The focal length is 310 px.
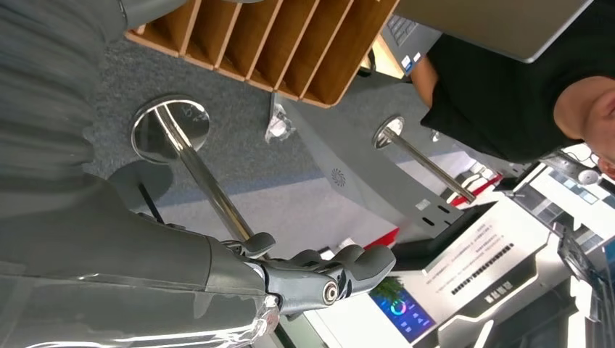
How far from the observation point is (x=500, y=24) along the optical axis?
0.260m
